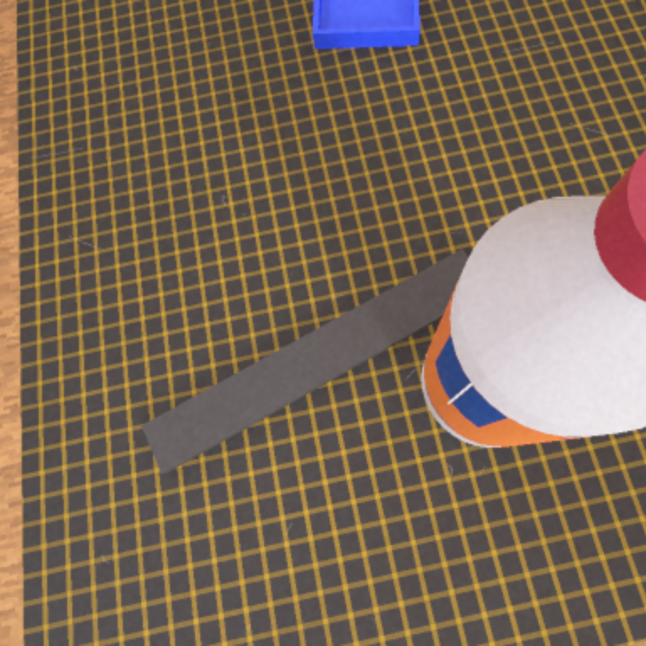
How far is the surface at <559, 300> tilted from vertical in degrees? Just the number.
31

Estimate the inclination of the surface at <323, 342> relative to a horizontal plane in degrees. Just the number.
0

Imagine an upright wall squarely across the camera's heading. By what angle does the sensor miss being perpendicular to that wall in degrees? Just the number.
18

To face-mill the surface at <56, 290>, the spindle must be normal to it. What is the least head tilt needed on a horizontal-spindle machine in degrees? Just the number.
90

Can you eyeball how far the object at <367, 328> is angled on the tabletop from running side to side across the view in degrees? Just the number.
28

